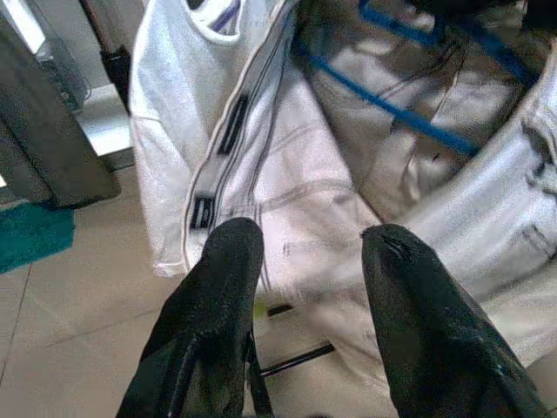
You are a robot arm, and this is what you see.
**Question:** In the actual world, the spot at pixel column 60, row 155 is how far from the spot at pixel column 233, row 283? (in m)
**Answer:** About 1.154 meters.

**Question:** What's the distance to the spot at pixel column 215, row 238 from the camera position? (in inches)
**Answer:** About 3.5 inches.

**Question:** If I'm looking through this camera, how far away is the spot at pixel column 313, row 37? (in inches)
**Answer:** About 12.5 inches.

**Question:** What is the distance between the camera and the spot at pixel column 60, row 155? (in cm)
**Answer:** About 102.2 centimeters.

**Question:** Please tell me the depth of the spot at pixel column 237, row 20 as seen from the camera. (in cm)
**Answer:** About 33.1 centimeters.

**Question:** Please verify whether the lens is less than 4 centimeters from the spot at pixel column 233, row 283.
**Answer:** No.

